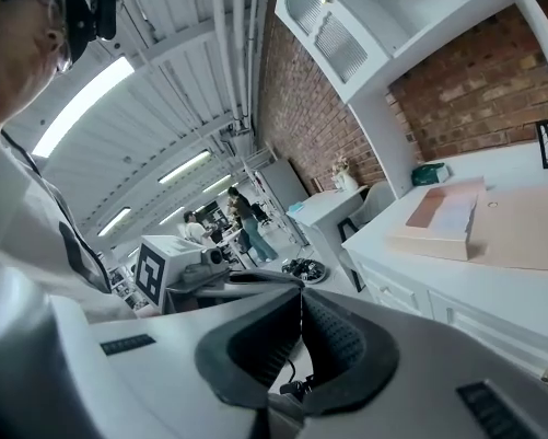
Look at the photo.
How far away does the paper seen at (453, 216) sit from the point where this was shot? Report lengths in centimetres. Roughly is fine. Approximately 32 centimetres.
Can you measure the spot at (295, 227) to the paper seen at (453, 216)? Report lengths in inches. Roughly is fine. roughly 101 inches
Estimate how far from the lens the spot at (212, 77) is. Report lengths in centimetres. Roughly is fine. The depth is 185 centimetres.
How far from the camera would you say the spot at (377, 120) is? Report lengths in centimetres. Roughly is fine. 59 centimetres or so.
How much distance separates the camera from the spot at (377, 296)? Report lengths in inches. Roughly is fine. The spot at (377, 296) sits about 23 inches away.
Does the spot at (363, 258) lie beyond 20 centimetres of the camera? Yes
